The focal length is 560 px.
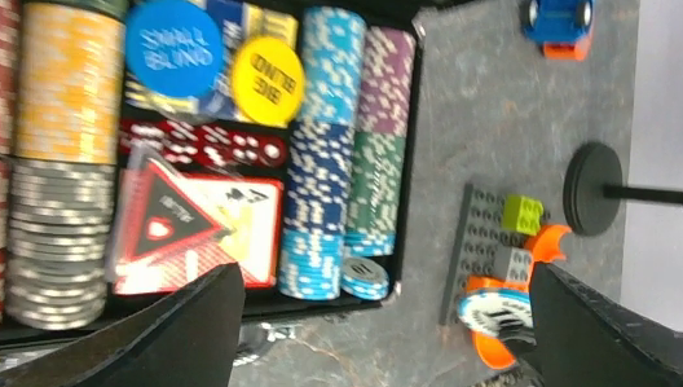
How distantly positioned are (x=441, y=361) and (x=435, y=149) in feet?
0.63

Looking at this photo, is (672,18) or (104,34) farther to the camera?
(672,18)

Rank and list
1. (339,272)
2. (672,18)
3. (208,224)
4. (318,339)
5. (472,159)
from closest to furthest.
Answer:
(208,224)
(339,272)
(318,339)
(472,159)
(672,18)

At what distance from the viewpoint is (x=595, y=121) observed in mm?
617

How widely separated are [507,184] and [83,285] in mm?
384

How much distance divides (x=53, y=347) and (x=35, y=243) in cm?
5.3

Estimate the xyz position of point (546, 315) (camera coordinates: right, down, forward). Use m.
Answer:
(0.048, 0.029, 0.127)

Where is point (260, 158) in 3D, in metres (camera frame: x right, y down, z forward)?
(-0.047, -0.021, 0.341)

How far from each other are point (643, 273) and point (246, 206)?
1.948 ft

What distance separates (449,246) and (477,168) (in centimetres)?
7.6

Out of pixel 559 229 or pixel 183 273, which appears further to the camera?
pixel 559 229

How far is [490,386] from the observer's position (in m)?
0.55

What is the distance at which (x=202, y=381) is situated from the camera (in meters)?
0.12

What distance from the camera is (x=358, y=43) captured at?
349 millimetres

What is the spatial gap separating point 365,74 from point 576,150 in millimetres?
337

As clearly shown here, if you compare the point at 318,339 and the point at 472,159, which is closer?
the point at 318,339

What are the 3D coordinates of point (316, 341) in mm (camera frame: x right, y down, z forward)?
(-18, 108, 411)

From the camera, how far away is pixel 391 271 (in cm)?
40.5

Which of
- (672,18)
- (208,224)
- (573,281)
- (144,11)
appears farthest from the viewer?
(672,18)

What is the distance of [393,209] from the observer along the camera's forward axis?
0.38 metres

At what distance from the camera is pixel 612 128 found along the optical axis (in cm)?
64.3

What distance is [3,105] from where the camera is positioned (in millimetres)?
249

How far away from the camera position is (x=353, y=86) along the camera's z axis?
351mm
